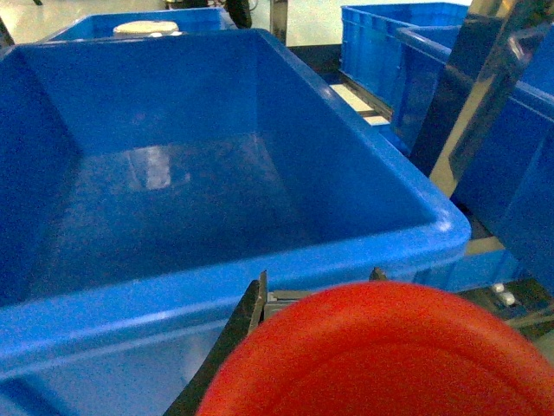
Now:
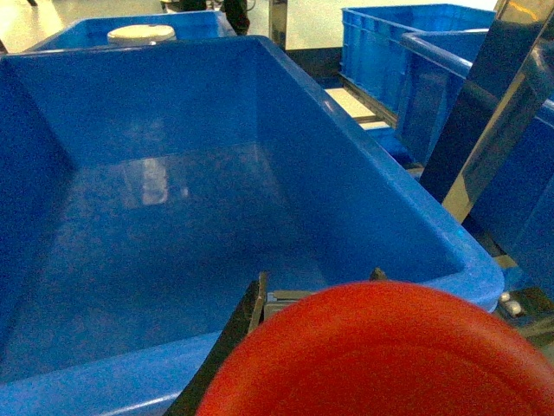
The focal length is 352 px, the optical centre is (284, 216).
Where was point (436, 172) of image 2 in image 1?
[423, 151]
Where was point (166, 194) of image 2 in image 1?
[169, 179]
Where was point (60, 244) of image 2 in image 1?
[69, 223]
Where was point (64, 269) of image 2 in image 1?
[73, 246]
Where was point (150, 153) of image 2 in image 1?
[154, 142]
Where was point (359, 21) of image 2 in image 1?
[358, 18]
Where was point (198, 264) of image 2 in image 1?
[200, 242]
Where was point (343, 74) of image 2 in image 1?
[342, 70]
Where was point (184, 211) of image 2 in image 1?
[187, 194]
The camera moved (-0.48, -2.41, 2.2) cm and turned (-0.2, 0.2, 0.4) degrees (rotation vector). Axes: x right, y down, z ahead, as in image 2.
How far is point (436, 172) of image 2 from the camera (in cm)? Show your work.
Same point in image 1: (423, 151)
Lens distortion: small
Without the rotation = (423, 151) rotated by (0.2, -0.2, -0.4) degrees = (421, 149)
Disparity in y = 149 − 172 = -23 px
Pixels from centre = 149 − 216 = -67 px
Depth = (focal length × move down − pixels from centre × move ahead) ÷ disparity = (352 × (-2.41) − (-67) × 2.2) ÷ (-23) = (-848.32 − (-147.4)) ÷ (-23) = -700.92 ÷ (-23) = 30.5 cm
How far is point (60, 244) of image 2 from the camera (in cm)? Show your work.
Same point in image 1: (69, 223)
Lens distortion: small
Without the rotation = (69, 223) rotated by (0.2, -0.2, -0.4) degrees = (67, 223)
Disparity in y = 223 − 244 = -21 px
Pixels from centre = 223 − 216 = 7 px
Depth = (focal length × move down − pixels from centre × move ahead) ÷ disparity = (352 × (-2.41) − 7 × 2.2) ÷ (-21) = (-848.32 − 15.4) ÷ (-21) = -863.72 ÷ (-21) = 41.1 cm
